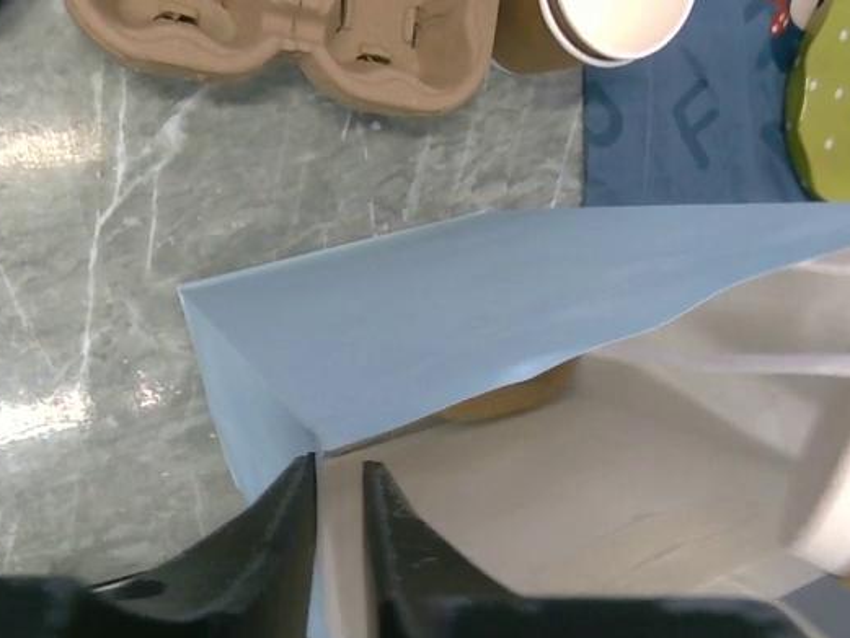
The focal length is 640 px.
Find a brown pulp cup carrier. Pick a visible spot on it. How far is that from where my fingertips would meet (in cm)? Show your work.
Where the fingertips would meet: at (339, 471), depth ≈ 14.9 cm
Brown pulp cup carrier: at (379, 56), depth ≈ 36.2 cm
Forward = object depth − fingertip depth = 36.2 − 14.9 = 21.3 cm
Right of the fingertips ≈ 1.4 cm
Down from the fingertips ≈ -21.1 cm
Distance = √(forward² + right² + down²) = √(21.3² + 1.4² + (-21.1)²) = 30.0 cm
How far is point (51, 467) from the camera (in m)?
0.381
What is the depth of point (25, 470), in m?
0.376
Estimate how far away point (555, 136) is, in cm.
43.6
